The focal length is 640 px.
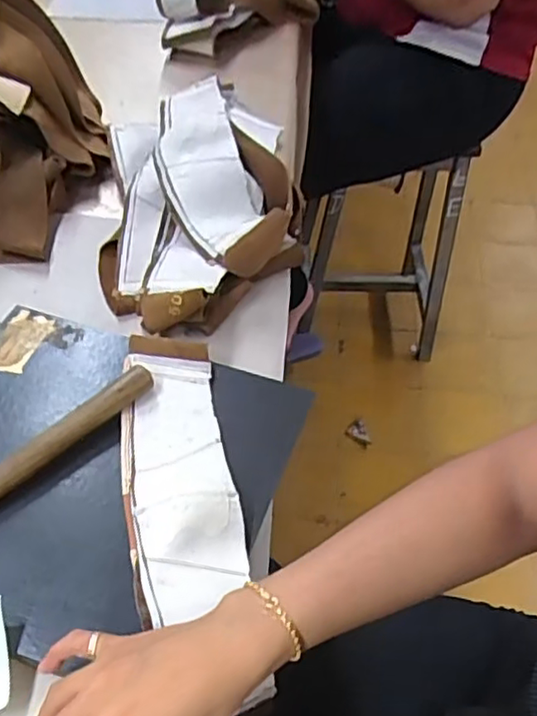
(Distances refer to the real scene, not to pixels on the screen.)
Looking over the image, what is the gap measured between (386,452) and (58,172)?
973mm

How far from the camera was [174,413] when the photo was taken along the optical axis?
537mm

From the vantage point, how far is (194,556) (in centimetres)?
43.5

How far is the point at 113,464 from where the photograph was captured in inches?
19.42

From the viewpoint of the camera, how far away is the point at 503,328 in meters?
1.764

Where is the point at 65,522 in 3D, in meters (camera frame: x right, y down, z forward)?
(-0.154, 0.125, 0.455)

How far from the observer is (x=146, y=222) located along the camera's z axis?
709 millimetres

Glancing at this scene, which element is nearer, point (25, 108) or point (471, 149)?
point (25, 108)

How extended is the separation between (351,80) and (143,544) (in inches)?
38.69

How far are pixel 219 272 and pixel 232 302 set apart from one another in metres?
0.033

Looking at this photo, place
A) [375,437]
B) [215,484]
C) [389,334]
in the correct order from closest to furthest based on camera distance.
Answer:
[215,484]
[375,437]
[389,334]

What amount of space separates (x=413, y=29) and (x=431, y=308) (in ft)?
1.835

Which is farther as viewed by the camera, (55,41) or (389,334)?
(389,334)

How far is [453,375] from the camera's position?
163.6 cm

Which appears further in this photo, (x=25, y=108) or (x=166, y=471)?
(x=25, y=108)

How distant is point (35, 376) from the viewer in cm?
56.2

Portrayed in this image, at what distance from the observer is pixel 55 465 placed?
0.487 m

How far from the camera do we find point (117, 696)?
30.2cm

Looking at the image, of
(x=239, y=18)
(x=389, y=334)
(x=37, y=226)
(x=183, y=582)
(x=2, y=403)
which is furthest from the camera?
(x=389, y=334)

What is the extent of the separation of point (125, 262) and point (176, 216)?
7.0cm

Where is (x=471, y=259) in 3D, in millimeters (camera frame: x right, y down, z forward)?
(527, -230, 1824)

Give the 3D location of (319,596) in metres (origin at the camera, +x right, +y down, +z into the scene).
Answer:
(0.030, 0.139, 0.351)

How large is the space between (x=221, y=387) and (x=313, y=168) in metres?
0.777
